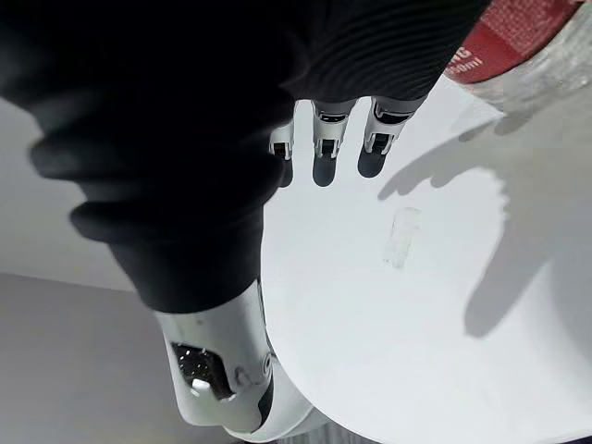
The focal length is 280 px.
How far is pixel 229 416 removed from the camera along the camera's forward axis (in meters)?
0.065

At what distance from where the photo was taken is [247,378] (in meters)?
0.062

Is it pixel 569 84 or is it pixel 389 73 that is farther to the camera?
pixel 569 84

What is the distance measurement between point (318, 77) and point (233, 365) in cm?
6.8

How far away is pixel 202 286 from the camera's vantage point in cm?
5.4

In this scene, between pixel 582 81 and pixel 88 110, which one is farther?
pixel 582 81

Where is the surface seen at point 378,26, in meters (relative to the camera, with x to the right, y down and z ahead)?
(0.017, -0.039, 0.053)

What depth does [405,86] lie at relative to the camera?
7.6 centimetres

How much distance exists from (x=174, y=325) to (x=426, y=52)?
0.261 feet

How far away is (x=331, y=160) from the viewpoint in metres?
0.172

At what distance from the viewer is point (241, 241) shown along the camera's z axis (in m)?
0.054

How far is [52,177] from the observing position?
0.046 meters

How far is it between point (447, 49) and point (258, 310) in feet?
0.241

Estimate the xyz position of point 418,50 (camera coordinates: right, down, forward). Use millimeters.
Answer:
(29, -40, 62)

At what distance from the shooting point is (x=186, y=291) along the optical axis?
0.053 m

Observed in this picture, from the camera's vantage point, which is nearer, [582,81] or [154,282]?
[154,282]

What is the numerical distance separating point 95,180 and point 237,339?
0.040m

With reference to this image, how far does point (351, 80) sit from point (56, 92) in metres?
0.059

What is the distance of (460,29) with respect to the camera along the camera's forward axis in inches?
2.26

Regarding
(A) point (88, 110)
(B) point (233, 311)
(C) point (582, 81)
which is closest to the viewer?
(A) point (88, 110)

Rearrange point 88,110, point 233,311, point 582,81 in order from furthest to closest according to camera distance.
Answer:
1. point 582,81
2. point 233,311
3. point 88,110

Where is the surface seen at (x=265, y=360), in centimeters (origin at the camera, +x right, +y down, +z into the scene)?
(-0.6, 3.2, 6.8)

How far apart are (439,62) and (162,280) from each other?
80 mm
